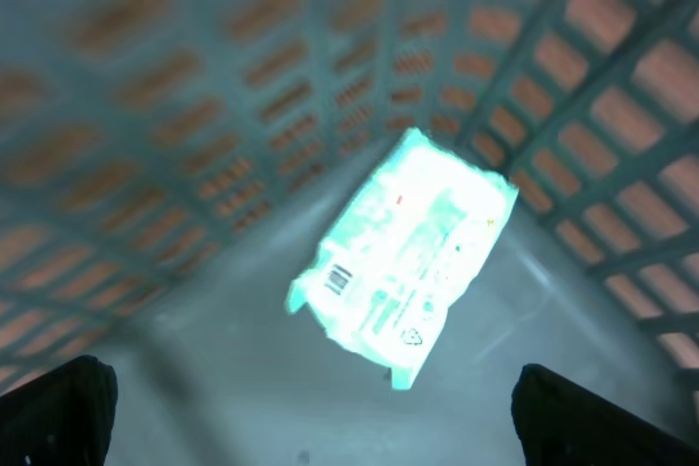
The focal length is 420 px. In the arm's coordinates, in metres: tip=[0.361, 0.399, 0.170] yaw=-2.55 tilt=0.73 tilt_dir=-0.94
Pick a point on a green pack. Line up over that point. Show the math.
Green pack: at (410, 237)
Where the gripper would land: (317, 365)
Offset right in the image ≈ 0.051 m
Offset up in the image ≈ 0.067 m
Image right, in the arm's axes = (cos(yaw), sin(yaw)) = (cos(-2.55), sin(-2.55)) = (-0.830, -0.558)
Image up, in the arm's axes = (-sin(yaw), cos(yaw)) = (0.558, -0.830)
Move = offset right × image right + offset up × image up = 0.051 × (-0.830, -0.558) + 0.067 × (0.558, -0.830) = (-0.005, -0.084) m
Target = tip + move = (0.361, 0.399) + (-0.005, -0.084) = (0.356, 0.315) m
Length of the move = √((-0.005)² + (-0.084)²) = 0.084 m
Already lined up (within 0.02 m)? 0.084 ≥ 0.02, so no
